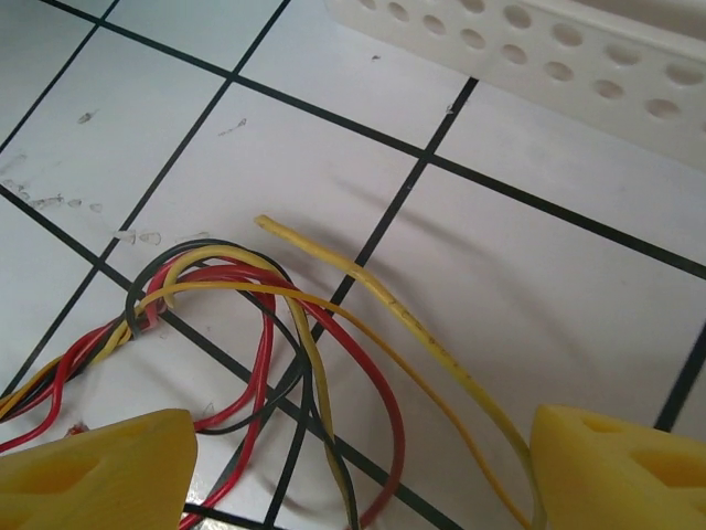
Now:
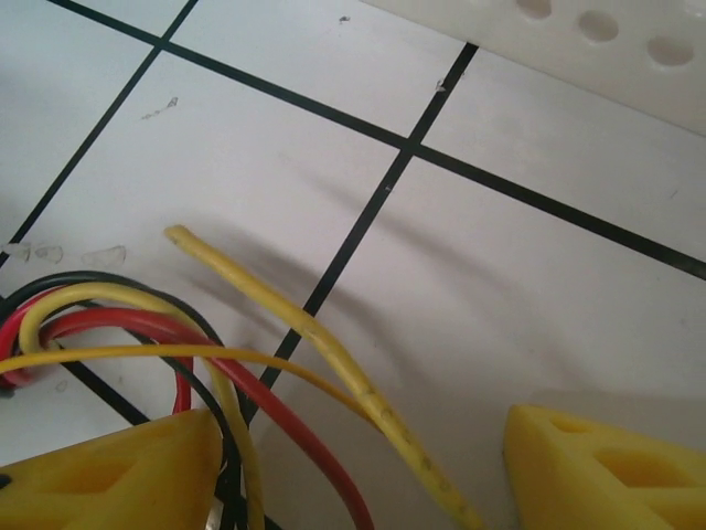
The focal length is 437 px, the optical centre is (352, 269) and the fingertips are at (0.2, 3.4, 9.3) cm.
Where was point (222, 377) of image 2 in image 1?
[299, 308]
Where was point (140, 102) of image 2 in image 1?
[217, 122]
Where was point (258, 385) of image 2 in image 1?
[324, 314]
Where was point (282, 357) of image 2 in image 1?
[335, 303]
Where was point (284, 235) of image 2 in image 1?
[333, 221]
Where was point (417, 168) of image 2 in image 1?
[432, 172]
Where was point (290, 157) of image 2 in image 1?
[334, 164]
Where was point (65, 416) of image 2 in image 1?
[168, 356]
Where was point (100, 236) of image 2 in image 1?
[189, 225]
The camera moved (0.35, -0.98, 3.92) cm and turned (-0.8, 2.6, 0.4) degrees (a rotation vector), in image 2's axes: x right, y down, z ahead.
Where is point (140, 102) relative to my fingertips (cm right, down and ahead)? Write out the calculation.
Match in image 1: (217, 122)
Lens distortion: small
With the camera's turn undone = (217, 122) rotated by (0.8, -2.6, -0.4) degrees = (193, 114)
Parallax in x = 193 - 140 = 53 px
Pixels from centre = 193 - 352 = -159 px
Depth = (focal length * move right - pixels from centre * move ahead) / parallax = (437 * 0.35 - (-159) * 3.92) / 53 = (152.95 - (-623.28)) / 53 = 776.23 / 53 = 14.6 cm
Right of the camera ~ -7.2 cm
Down from the camera ~ -5.7 cm
Offset = (right, down, depth) - fingertips = (-7.2, -5.7, 14.6) - (0.2, 3.4, 9.3) = (-7.4, -9.1, 5.3) cm
Would the fingertips close on that exact spot? no
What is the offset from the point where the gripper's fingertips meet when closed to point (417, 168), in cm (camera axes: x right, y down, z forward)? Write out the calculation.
Match in image 1: (432, 172)
Lens distortion: small
With the camera's turn undone = (432, 172) rotated by (0.8, -2.6, -0.4) degrees = (411, 166)
Parallax in x = 411 - 417 = -6 px, too small to triangulate
Depth ~ 11.7 cm
Right of the camera = (x - centre x) * depth / focal length = (417 - 352) * 11.7 / 437 = 1.7 cm
Down from the camera = (y - centre y) * depth / focal length = (168 - 269) * 11.7 / 437 = -2.7 cm
Offset = (right, down, depth) - fingertips = (1.7, -2.7, 11.7) - (0.2, 3.4, 9.3) = (1.5, -6.1, 2.4) cm
Would the fingertips close on that exact spot? no
